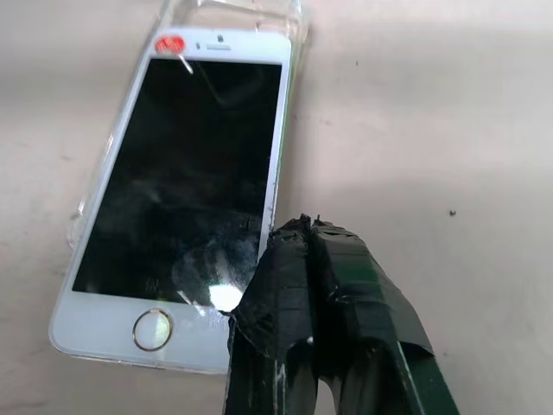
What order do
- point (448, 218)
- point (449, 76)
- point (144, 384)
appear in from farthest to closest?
point (449, 76) > point (448, 218) > point (144, 384)

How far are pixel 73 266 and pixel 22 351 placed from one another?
29 mm

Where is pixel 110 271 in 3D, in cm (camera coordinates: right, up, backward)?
(-4.8, -1.9, -10.0)

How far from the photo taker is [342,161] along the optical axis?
0.414 feet

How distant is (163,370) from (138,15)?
142mm

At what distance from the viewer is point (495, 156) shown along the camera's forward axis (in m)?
0.129

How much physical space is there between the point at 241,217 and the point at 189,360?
0.043 meters

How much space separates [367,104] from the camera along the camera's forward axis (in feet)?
0.445

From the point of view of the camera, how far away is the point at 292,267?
6.9 cm

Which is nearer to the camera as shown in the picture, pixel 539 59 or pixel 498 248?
pixel 498 248

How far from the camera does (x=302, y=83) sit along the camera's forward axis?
13.8 centimetres

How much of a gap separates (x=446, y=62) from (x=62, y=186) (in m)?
0.160

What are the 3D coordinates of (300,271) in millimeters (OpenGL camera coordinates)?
(5, -13, -68)

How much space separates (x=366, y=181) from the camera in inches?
4.85

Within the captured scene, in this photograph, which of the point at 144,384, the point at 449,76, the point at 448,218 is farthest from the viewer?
the point at 449,76

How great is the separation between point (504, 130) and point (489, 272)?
0.194ft

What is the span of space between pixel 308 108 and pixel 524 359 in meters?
0.110

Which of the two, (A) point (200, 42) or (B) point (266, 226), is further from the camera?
(A) point (200, 42)

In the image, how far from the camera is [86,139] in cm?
12.7

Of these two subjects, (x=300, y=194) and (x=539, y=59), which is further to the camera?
(x=539, y=59)

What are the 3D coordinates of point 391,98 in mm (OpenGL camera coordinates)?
(48, 44, -137)

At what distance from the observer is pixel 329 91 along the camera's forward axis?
137 mm

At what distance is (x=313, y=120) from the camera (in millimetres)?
132
